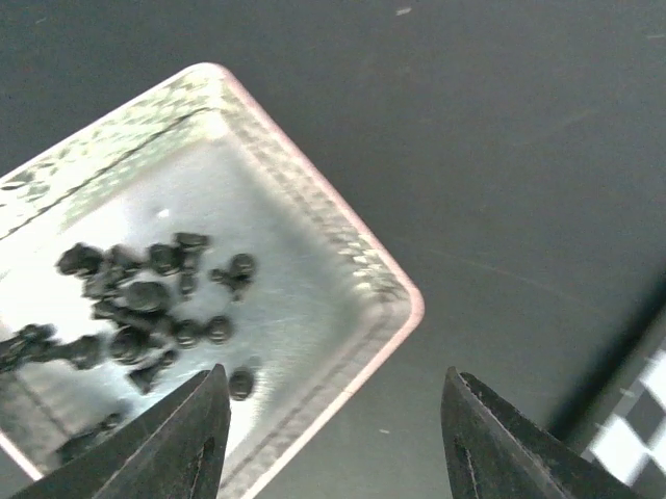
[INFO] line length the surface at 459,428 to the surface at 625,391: 0.260 metres
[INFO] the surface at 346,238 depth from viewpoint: 0.235 metres
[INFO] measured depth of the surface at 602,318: 0.295 metres
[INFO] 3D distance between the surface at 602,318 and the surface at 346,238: 0.206 metres
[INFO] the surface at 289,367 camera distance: 0.232 metres
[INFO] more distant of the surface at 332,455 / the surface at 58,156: the surface at 332,455
